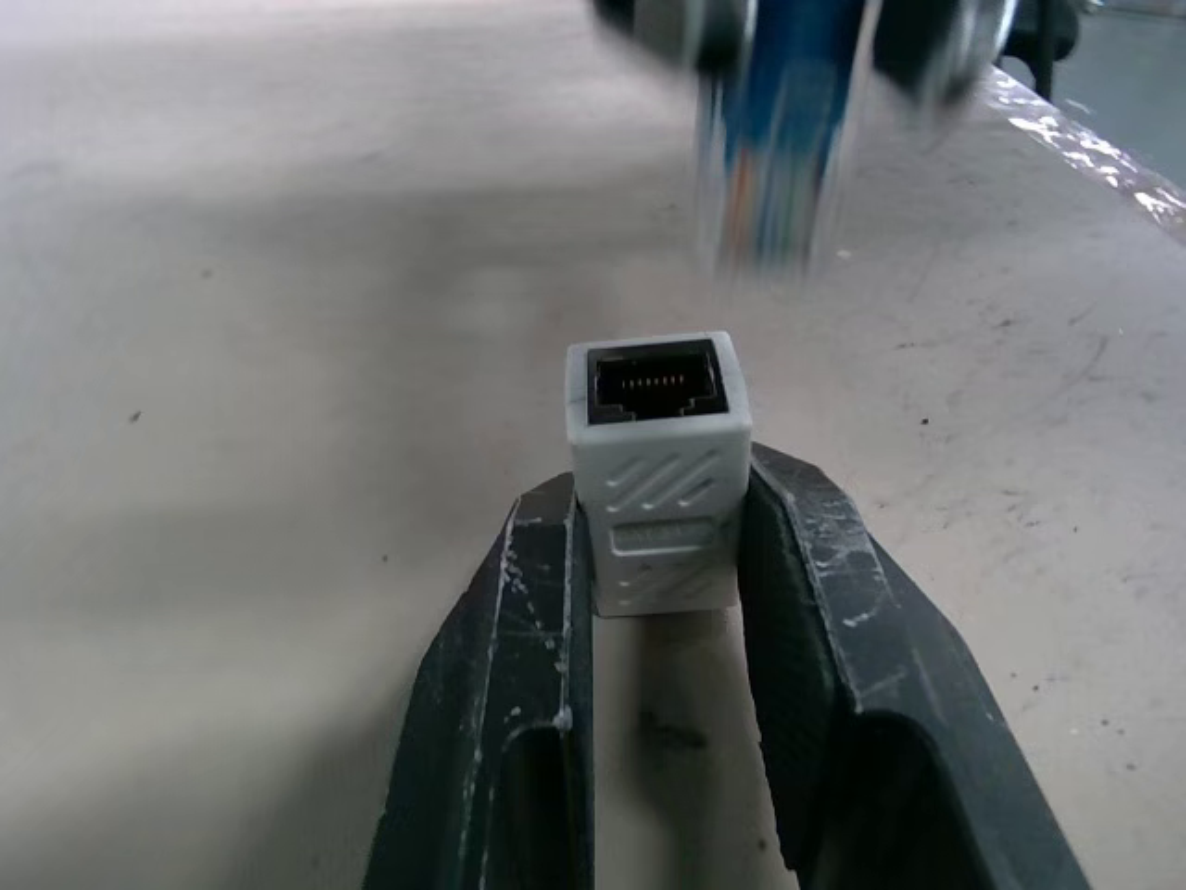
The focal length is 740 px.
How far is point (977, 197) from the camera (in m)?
0.17
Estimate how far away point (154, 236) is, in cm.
15.3
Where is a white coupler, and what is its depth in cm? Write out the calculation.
Location: (658, 464)
Endpoints: (575, 482), (749, 467)
Size in the image = sqrt((749 - 575)^2 + (482 - 467)^2) = 175 px
Actual size ≈ 1.9 cm
Depth = focal length * actual size / size in the image = 740 * 1.9 / 175 = 8.0 cm
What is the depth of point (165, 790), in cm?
7.8
